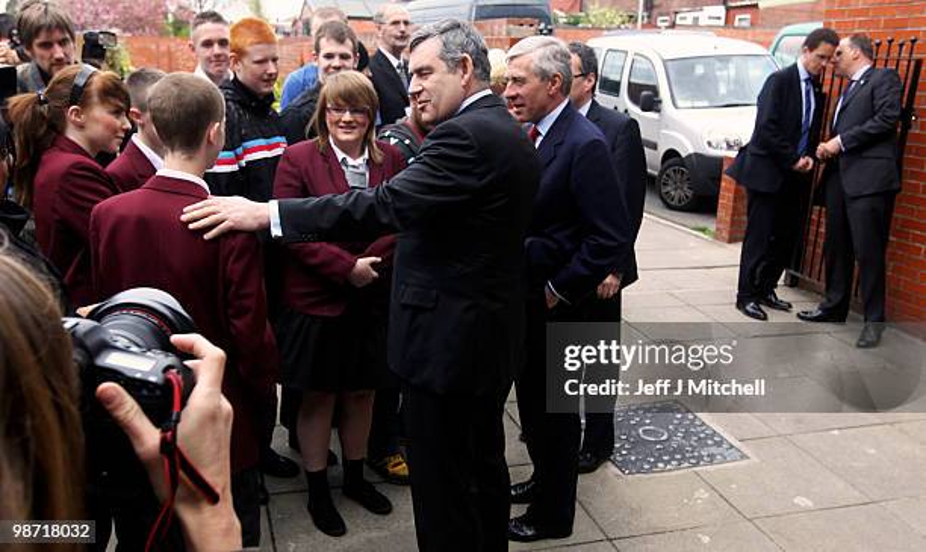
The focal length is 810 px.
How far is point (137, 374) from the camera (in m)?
1.287
